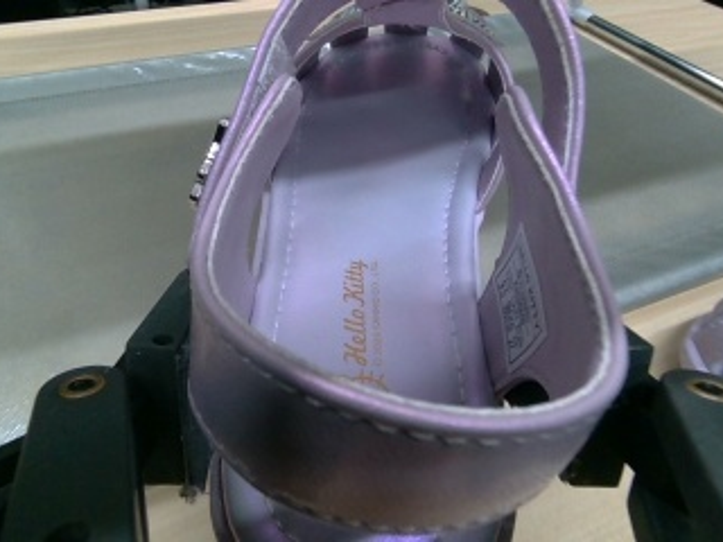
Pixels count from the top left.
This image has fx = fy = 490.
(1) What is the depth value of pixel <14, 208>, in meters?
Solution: 0.209 m
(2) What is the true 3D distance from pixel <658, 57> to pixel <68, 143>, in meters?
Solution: 0.401 m
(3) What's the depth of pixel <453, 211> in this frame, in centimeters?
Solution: 12.2 cm
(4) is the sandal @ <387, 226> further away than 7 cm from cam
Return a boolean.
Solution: true
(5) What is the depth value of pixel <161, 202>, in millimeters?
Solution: 221 mm
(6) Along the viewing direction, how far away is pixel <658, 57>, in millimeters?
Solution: 373 mm
